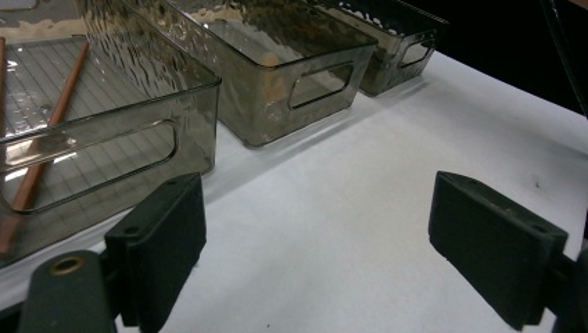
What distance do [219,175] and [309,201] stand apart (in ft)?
0.235

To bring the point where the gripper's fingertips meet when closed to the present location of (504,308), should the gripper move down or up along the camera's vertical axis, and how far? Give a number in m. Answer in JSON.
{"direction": "down", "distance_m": 0.029}

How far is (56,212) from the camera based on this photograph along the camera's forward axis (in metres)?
0.153

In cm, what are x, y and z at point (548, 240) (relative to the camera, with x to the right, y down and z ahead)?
(5.4, 1.6, 6.3)

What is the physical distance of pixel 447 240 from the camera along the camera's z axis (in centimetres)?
9.3

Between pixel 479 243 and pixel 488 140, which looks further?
pixel 488 140

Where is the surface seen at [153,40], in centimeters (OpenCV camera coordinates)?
(-10.7, -9.6, 22.9)

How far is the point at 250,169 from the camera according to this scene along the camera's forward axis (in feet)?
0.790

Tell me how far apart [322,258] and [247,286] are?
0.052 meters

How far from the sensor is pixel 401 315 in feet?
0.587

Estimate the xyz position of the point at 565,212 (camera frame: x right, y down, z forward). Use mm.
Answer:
(261, 45, 285)

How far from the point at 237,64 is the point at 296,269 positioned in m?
0.149

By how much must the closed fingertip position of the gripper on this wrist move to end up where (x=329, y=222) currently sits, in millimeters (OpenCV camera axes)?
(16, 35, 106)

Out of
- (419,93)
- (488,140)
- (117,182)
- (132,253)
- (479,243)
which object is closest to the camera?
(132,253)

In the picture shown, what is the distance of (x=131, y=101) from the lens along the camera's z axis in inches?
10.56

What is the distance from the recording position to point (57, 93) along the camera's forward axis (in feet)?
0.844

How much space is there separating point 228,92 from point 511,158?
317mm

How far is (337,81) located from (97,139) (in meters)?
0.256

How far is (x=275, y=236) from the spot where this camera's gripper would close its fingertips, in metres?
0.100

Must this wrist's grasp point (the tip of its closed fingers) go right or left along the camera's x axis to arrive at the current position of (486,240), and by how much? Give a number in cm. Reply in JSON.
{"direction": "right", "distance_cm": 4.0}

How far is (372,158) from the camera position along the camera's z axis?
0.930ft

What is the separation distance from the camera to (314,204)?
228 millimetres

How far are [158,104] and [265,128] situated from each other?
10.2 cm

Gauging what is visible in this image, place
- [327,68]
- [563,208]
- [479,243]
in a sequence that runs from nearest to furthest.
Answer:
[479,243] → [327,68] → [563,208]

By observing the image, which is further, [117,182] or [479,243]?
[117,182]

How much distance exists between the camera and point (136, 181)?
18.0 centimetres

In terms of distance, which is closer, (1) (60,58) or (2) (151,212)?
(2) (151,212)
